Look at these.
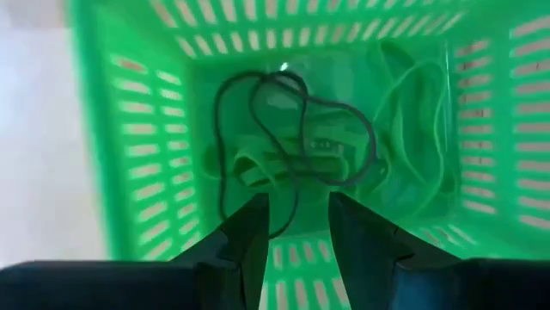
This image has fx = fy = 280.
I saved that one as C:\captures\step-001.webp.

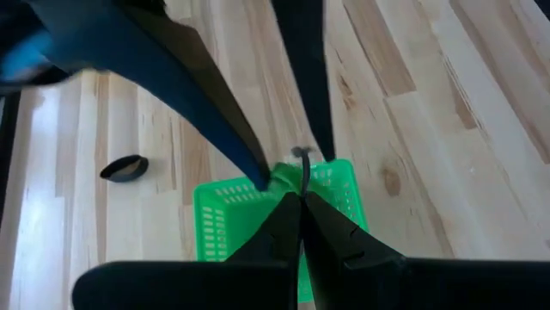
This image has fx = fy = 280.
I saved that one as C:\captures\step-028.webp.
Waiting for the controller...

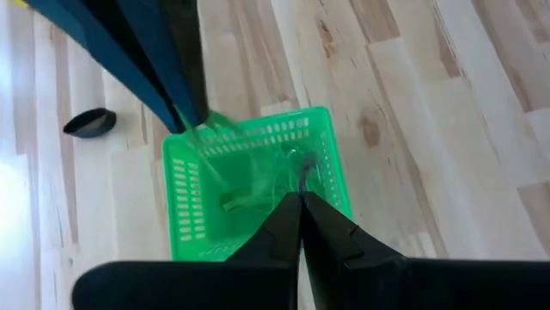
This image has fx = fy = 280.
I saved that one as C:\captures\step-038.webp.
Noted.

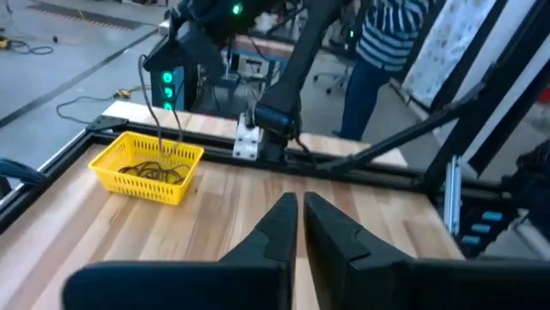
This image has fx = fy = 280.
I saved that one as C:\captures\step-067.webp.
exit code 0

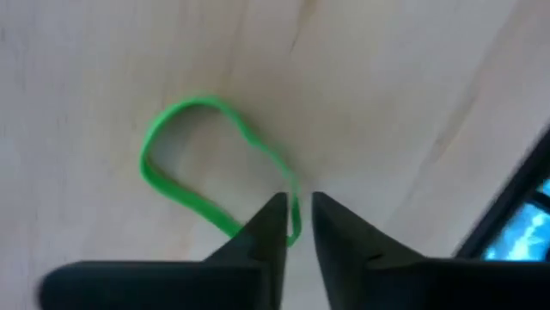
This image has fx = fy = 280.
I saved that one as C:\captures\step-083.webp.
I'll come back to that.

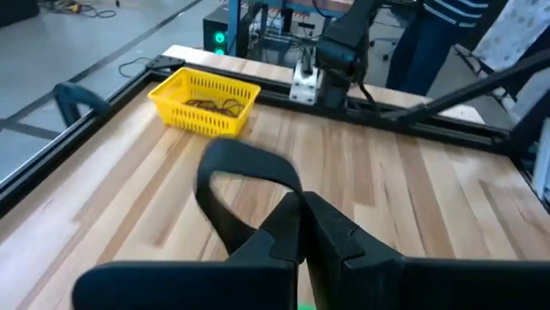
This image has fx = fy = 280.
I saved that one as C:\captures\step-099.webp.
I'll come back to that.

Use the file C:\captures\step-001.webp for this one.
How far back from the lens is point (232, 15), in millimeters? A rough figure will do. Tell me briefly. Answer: Point (232, 15) has a depth from the camera of 93 millimeters.
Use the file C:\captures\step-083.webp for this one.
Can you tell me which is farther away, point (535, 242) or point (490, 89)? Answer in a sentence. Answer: Comparing how far point (535, 242) and point (490, 89) are from the camera, the farther is point (535, 242).
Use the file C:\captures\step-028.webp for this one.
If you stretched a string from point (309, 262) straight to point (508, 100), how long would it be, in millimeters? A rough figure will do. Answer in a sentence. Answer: Taking depth into account, point (309, 262) and point (508, 100) are 353 millimeters apart.
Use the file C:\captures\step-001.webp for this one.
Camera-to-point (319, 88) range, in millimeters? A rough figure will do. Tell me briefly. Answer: The range from the camera to point (319, 88) is 129 millimeters.
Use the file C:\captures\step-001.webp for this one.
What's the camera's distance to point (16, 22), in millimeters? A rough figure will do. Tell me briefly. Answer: The camera sees point (16, 22) at a depth of 127 millimeters.
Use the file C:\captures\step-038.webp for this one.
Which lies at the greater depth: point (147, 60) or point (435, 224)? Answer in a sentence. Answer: Between point (147, 60) and point (435, 224), the more distant from the lens is point (435, 224).
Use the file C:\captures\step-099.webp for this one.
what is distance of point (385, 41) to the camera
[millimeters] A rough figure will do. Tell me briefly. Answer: Point (385, 41) appears at a camera distance of 3347 millimeters.
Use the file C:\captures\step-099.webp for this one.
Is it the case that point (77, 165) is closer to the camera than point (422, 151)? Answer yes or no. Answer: Yes
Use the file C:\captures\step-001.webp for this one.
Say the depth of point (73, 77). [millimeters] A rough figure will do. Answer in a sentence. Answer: Seen from the camera, point (73, 77) lies at a depth of 130 millimeters.
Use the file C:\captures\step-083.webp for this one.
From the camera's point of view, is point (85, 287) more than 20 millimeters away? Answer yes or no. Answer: Yes
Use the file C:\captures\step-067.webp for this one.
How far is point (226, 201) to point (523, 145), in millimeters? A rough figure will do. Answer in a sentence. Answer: A string stretched from point (226, 201) to point (523, 145) would measure 2922 millimeters.
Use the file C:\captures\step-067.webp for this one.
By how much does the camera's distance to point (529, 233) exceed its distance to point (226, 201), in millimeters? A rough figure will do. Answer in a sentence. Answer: Point (529, 233) sits deeper in the scene than point (226, 201), by 1402 millimeters.
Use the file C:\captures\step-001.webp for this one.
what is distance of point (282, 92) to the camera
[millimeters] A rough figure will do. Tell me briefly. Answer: The distance from the camera to point (282, 92) is 129 millimeters.
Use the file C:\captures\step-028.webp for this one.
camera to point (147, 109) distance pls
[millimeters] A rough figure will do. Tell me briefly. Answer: The camera is separated from point (147, 109) by 376 millimeters.
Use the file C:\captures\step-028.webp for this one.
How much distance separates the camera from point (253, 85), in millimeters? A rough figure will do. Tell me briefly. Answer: The photo places point (253, 85) at a depth of 367 millimeters.
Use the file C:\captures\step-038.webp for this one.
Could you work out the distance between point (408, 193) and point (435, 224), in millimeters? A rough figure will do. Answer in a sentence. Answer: In the real scene, point (408, 193) and point (435, 224) are separated by 38 millimeters, point to point.
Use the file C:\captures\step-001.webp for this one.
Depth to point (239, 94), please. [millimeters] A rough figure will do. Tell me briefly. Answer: Point (239, 94) has a depth from the camera of 128 millimeters.
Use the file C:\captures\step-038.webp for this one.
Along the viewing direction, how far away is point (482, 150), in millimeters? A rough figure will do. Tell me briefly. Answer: Measured from the camera, point (482, 150) is 278 millimeters away.
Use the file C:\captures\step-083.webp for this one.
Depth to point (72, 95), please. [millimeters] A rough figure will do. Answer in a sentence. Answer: From where the picture was taken, point (72, 95) is about 85 millimeters away.
